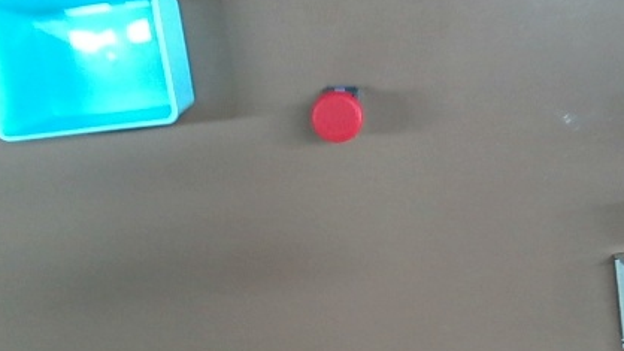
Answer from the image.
In terms of depth, which comes first from the camera: the box at column 76, row 57 or the red button?
red button
how far away is the box at column 76, row 57 from the red button at column 336, row 112
I need it in cm.
24.5
Tell me if the red button would slide into a 9 cm opening without touching the sides.
yep
